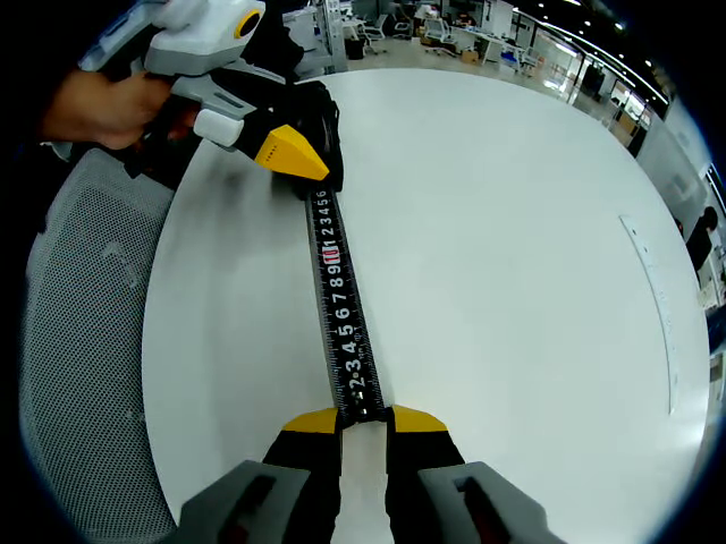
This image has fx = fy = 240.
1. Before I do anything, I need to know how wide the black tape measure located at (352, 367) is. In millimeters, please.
22 mm
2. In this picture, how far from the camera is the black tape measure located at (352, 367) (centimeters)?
11.2 cm
